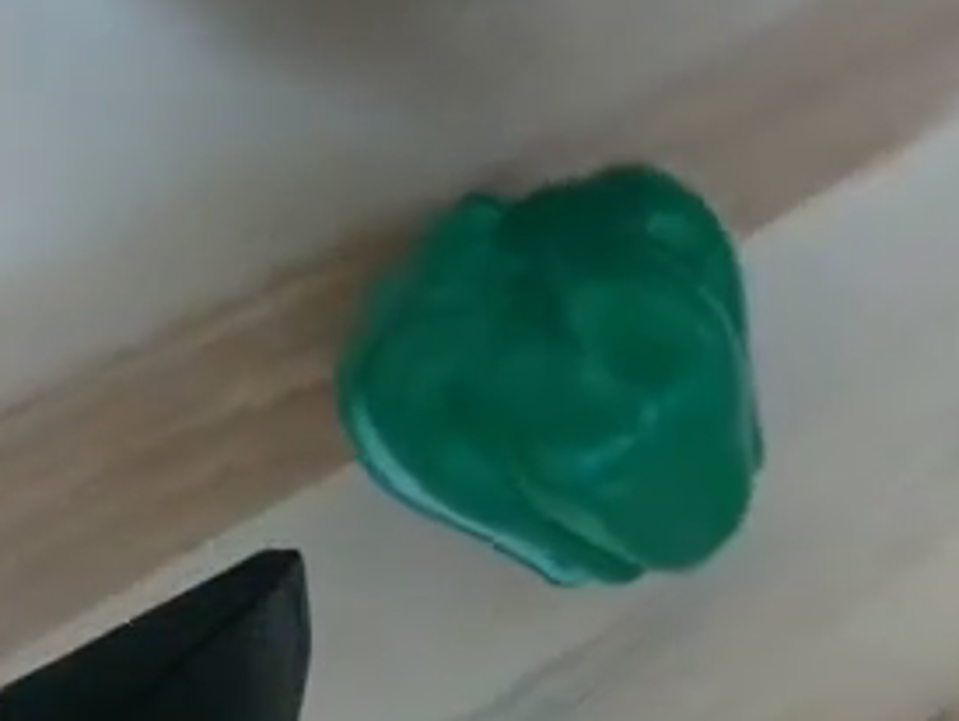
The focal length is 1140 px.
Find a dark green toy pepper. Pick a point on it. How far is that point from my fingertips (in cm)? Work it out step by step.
Where the fingertips would meet: pixel (665, 595), depth ≈ 11.0 cm
Dark green toy pepper: pixel (544, 372), depth ≈ 12.1 cm
Forward = object depth - fingertip depth = 12.1 - 11.0 = 1.1 cm
Right of the fingertips ≈ -1.2 cm
Down from the fingertips ≈ -2.2 cm
Total distance = sqrt(forward^2 + right^2 + down^2) = sqrt(1.1^2 + (-1.2)^2 + (-2.2)^2) = 2.7 cm
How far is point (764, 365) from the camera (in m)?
0.177
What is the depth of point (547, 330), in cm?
12.1
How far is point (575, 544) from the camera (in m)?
0.140
